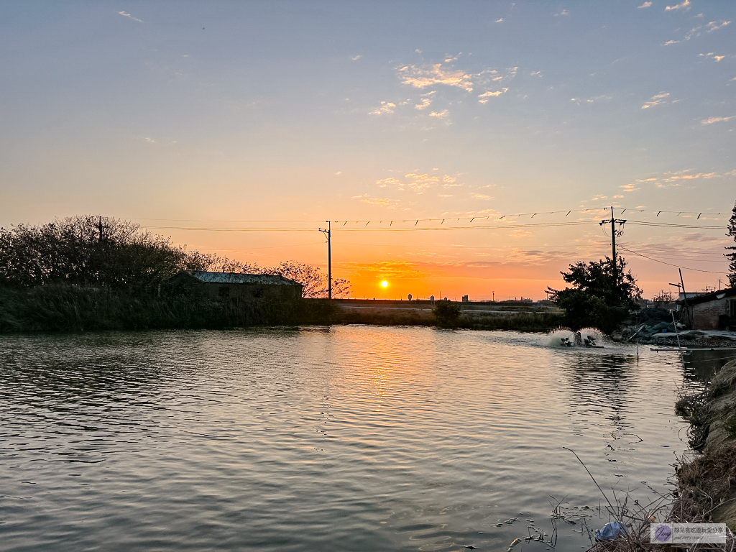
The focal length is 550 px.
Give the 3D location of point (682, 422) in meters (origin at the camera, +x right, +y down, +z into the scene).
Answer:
(9.04, 4.21, 15.67)

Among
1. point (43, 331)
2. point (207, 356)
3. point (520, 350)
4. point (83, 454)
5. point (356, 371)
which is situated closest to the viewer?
point (83, 454)

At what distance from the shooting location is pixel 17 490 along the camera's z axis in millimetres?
9344

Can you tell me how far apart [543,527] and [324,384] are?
14.0 metres

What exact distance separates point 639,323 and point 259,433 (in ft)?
171

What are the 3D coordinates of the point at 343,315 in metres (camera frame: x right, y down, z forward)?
(-3.16, 5.24, 71.56)

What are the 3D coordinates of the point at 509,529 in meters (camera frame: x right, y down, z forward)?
(2.07, 3.71, 7.99)

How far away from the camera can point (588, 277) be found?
180 ft

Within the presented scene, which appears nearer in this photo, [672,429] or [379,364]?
[672,429]

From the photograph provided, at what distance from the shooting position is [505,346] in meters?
40.9

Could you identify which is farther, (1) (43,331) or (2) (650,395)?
(1) (43,331)

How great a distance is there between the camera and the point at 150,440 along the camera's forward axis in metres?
12.6

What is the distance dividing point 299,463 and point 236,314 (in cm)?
5131

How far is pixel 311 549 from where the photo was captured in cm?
723

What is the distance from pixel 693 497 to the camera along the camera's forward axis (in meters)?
7.79

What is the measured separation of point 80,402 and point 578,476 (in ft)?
48.0

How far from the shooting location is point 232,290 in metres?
69.8

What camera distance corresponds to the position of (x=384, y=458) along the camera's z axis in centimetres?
1140

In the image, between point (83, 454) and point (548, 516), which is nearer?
point (548, 516)

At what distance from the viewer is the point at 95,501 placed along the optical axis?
29.1ft

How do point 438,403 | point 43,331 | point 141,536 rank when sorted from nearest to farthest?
point 141,536, point 438,403, point 43,331

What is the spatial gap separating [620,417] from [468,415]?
179 inches

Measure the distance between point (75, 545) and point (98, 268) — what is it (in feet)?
196
